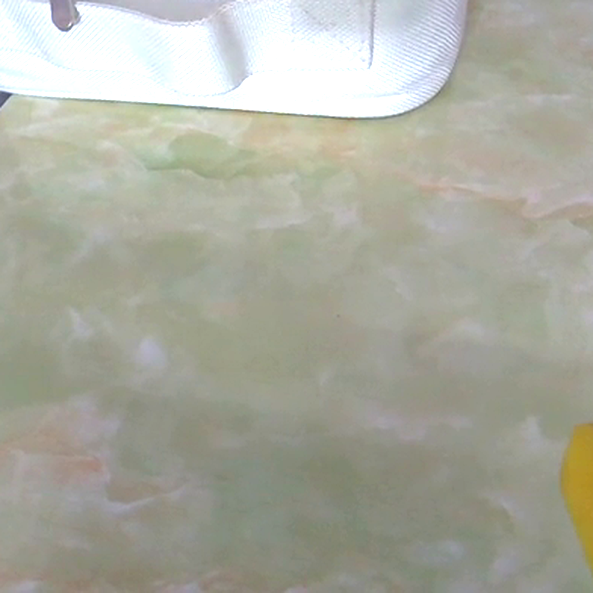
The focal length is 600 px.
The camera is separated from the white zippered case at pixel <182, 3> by 230 mm.
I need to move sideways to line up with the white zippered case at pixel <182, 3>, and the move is 34 mm left.
